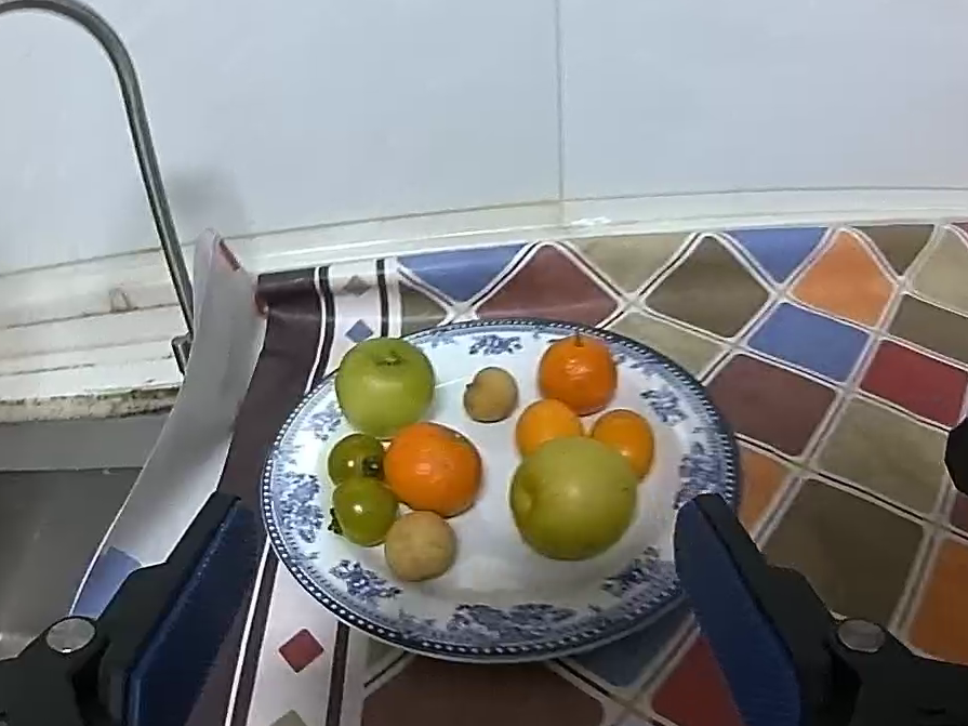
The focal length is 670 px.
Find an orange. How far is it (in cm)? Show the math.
Pixel: (433, 469)
Edge pixels: (384, 457), (480, 478)
Span in pixels = sqrt((480 - 384)**2 + (478 - 457)**2) = 98 px
Physical span ~ 4.1 cm
Depth = focal length * physical span / span in pixels = 670 * 4.1 / 98 = 28.0 cm
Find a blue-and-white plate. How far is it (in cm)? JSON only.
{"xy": [505, 601], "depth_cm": 23.7}
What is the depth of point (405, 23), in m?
0.355
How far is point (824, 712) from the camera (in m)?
0.061
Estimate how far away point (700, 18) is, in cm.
36.4
